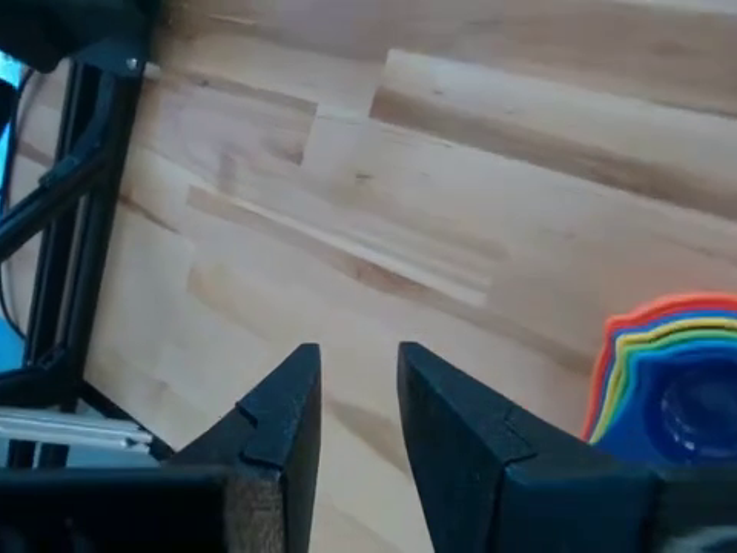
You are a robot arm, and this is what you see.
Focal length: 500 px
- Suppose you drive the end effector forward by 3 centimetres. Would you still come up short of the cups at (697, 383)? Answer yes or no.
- Yes.
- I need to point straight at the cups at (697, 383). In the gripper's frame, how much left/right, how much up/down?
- Right 5.5 inches, down 2.0 inches.
